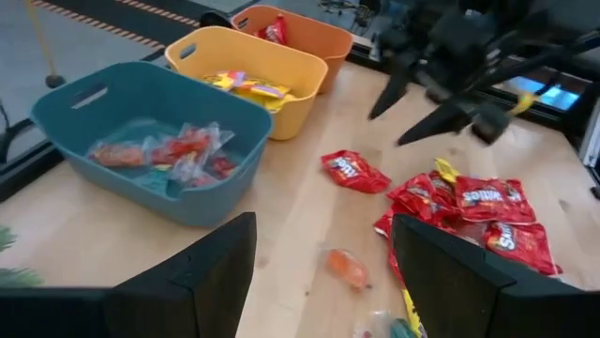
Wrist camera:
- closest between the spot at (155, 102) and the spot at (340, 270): spot at (340, 270)
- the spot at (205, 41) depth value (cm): 46
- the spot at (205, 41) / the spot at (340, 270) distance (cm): 39
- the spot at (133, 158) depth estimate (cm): 33
